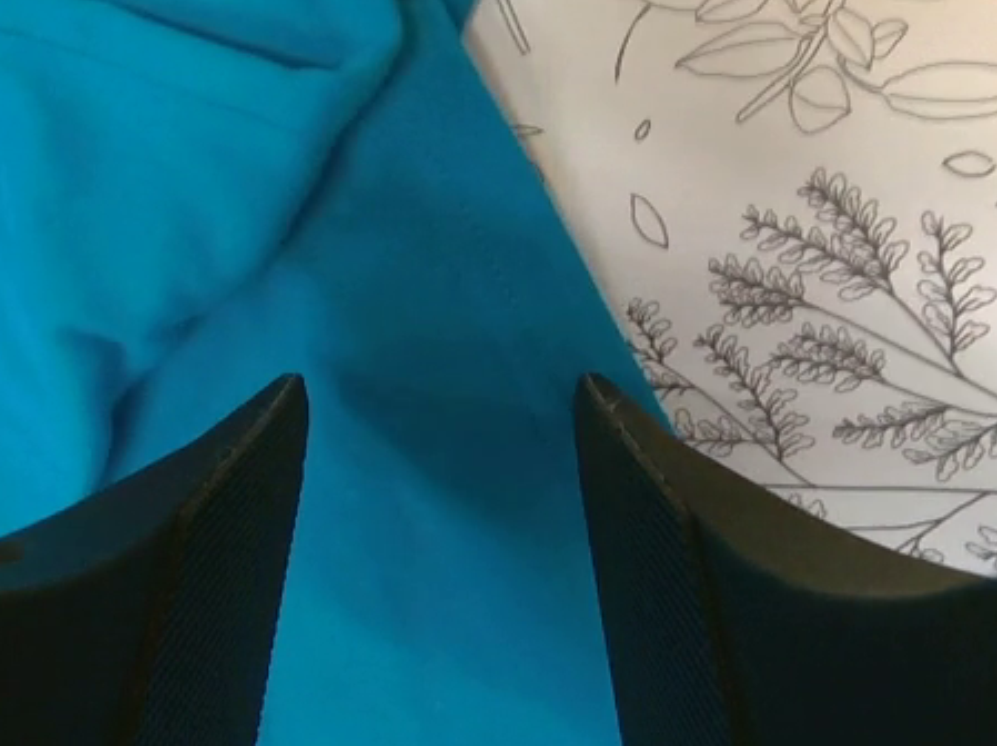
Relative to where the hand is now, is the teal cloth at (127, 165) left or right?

Left

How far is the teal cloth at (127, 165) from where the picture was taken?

About 147 millimetres

